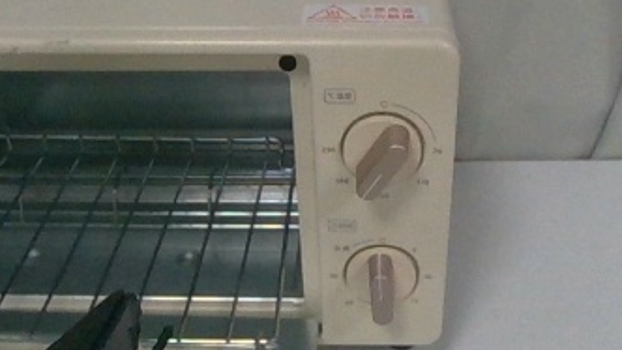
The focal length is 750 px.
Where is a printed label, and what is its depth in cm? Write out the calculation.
Pixel: (319, 15)
Edges: (304, 14), (426, 14)
Size in the image = 426 - 304 = 122 px
Actual size ≈ 5.4 cm
Distance from the camera = focal length × actual size / size in the image = 750 × 5.4 / 122 = 33.2 cm
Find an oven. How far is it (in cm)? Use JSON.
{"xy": [23, 118], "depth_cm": 53.2}
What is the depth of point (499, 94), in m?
0.56
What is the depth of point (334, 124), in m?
0.32
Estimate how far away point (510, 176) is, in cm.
58.2
